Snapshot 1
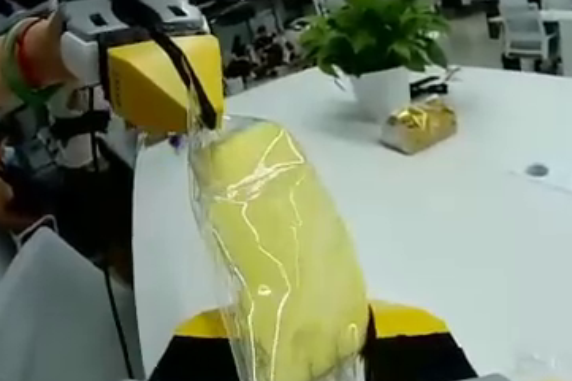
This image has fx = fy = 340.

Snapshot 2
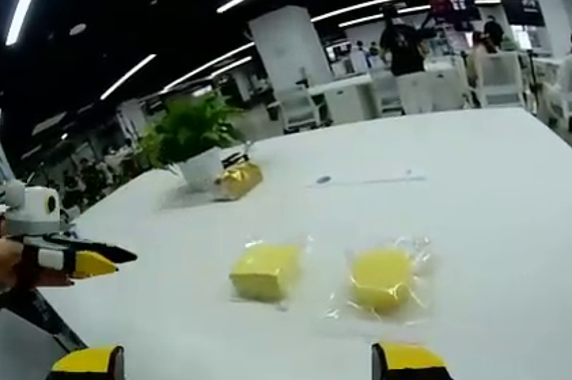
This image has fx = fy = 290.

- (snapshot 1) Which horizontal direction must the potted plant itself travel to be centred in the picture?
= left
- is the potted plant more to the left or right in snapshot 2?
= left
